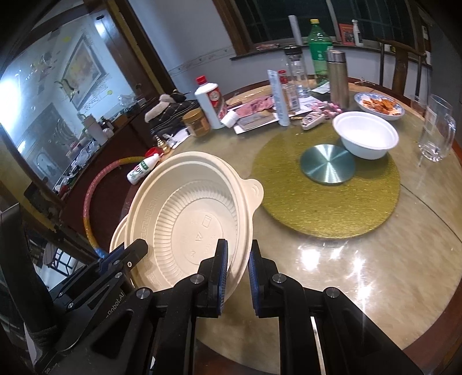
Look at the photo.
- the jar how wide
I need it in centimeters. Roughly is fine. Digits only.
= 7
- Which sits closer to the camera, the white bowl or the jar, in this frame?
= white bowl
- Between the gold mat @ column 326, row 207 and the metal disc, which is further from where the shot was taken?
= metal disc
